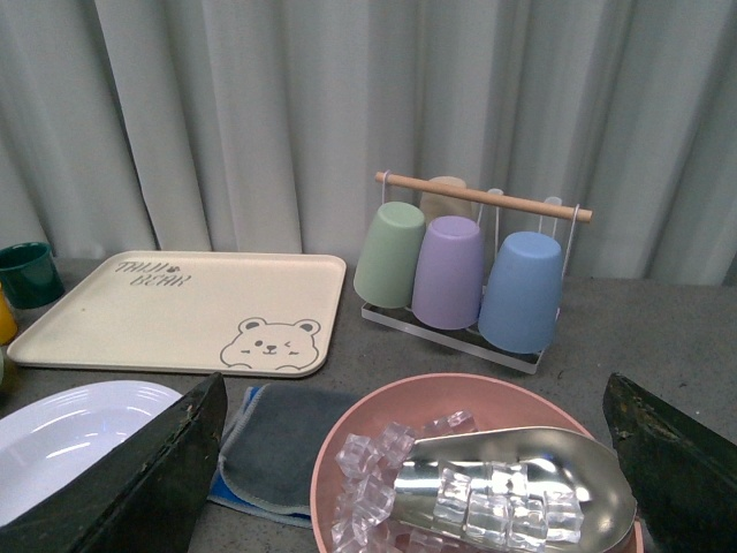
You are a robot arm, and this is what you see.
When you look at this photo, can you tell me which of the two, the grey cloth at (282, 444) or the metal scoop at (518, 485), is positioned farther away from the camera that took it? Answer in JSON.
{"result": "grey cloth"}
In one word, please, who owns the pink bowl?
Unknown
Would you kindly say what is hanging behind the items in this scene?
Light grey curtains
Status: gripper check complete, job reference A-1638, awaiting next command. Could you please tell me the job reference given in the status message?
The job reference is A-1638.
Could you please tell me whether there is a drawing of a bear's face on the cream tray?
Yes, there is.
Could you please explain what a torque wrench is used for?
A torque wrench is used to tighten bolts or nuts to a specific torque.
